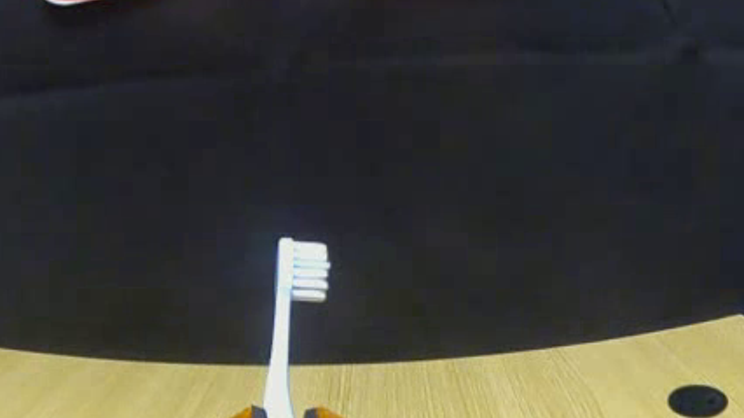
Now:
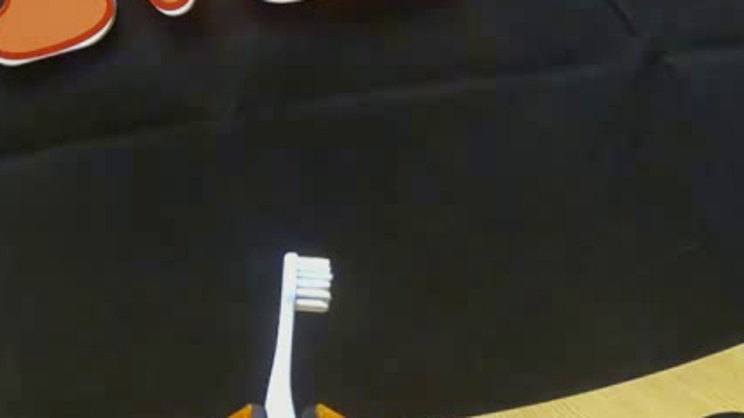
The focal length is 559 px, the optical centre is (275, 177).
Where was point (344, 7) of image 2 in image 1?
out of view
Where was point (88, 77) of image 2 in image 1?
[140, 21]
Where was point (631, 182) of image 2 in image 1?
[648, 166]
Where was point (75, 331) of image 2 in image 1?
[115, 262]
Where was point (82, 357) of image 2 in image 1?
[120, 286]
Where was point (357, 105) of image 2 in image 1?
[407, 69]
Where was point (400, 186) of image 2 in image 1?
[439, 148]
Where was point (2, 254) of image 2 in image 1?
[45, 187]
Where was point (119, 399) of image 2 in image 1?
[152, 326]
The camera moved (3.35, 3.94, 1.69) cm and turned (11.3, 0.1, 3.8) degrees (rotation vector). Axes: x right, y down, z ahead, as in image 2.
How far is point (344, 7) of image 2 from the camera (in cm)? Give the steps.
In image 1: out of view, so can't triangulate
Depth by eye ≈ 36.5 cm
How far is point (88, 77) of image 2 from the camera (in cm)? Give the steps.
In image 1: (140, 21)
Lens distortion: too large to triangulate
Depth by eye ≈ 39.7 cm
